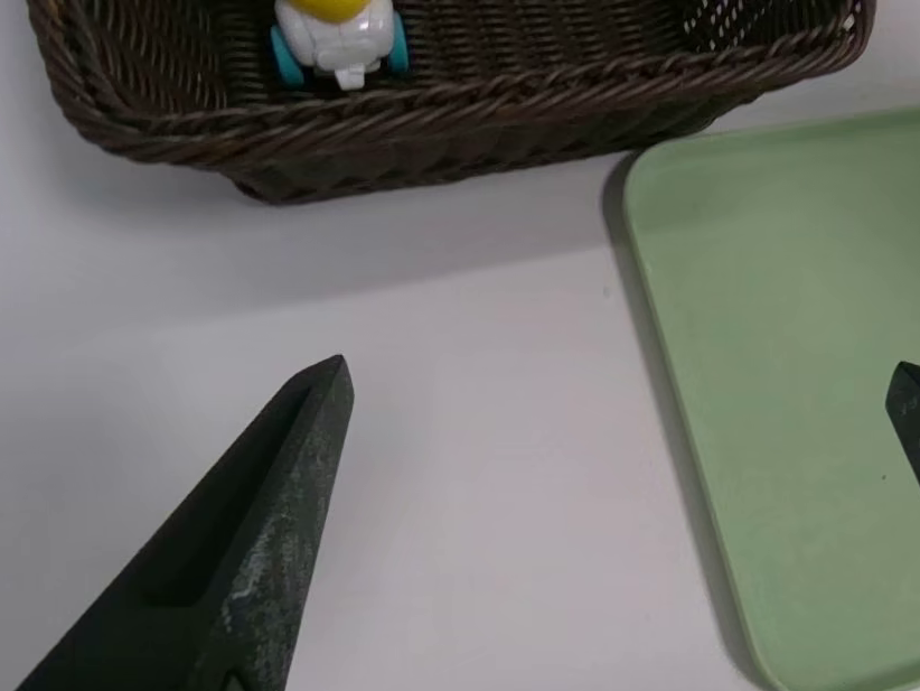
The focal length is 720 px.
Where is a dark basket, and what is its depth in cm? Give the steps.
Position in the image: (550, 80)
Opposite edges: (57, 101), (749, 101)
Size in the image = 749 − 57 = 692 px
Actual size ≈ 26.4 cm
Depth = focal length × actual size / size in the image = 720 × 26.4 / 692 = 27.5 cm
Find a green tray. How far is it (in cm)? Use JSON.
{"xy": [838, 231], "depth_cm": 36.6}
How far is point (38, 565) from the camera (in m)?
0.287
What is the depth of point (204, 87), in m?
0.320
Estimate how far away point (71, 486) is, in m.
0.297
